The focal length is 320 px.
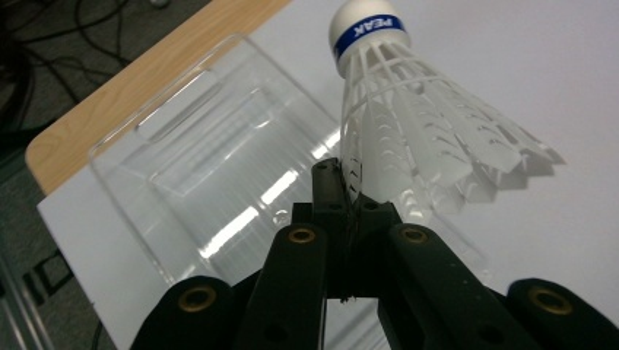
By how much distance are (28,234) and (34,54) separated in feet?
2.40

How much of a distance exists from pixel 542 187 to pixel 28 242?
140.2cm

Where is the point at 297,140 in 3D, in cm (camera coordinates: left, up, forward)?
(1.2, 3.3, 30.7)

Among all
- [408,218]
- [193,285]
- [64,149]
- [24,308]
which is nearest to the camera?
[193,285]

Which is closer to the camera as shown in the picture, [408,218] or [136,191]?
[408,218]

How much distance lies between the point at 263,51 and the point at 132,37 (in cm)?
117.6

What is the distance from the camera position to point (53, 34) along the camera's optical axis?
128.4 centimetres

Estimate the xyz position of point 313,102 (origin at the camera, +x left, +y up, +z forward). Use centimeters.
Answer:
(-0.4, 7.2, 31.6)

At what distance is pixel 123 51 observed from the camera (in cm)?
122.0

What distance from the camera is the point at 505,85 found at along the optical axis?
297 millimetres

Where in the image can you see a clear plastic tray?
(212, 168)

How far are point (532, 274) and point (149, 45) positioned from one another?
1.37 m

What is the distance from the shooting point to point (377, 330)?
0.25 meters

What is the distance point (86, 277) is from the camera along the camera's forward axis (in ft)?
0.96

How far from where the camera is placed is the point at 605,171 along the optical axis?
0.870 feet

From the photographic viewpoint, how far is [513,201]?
265 millimetres

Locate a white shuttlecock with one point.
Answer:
[408,131]

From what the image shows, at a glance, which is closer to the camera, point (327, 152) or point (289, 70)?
point (327, 152)

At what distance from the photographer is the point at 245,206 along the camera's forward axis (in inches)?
11.58
